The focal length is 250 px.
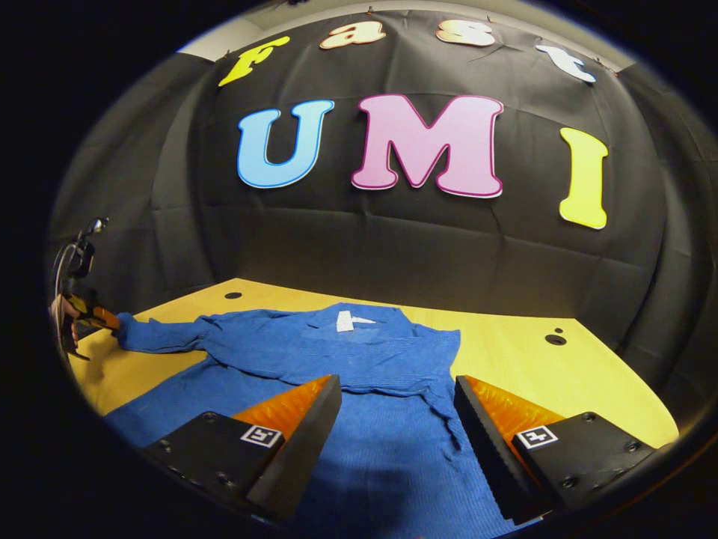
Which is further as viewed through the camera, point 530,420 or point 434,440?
point 434,440

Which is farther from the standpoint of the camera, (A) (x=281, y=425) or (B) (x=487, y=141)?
(B) (x=487, y=141)

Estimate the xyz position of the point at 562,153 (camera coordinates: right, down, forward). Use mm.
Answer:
(461, -327, 340)

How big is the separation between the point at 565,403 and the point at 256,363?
466mm

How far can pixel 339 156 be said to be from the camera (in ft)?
1.75

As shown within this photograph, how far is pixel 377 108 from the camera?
1.515 ft

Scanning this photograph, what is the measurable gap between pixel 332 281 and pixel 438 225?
33.4 cm

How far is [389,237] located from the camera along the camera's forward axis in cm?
56.7

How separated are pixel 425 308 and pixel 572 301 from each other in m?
0.43

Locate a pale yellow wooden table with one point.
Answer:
[589,388]

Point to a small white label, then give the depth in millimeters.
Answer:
[347, 320], 493 millimeters

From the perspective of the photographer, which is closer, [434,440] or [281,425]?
[281,425]

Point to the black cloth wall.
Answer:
[402, 248]

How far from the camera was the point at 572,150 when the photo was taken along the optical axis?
0.32 meters

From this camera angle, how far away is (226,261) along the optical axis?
2.507 ft

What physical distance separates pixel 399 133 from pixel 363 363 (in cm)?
54.3

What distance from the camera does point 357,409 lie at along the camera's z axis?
0.801ft

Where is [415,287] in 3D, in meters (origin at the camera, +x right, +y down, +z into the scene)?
(0.143, 0.051, 0.593)

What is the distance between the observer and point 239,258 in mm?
756

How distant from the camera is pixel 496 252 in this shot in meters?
0.49
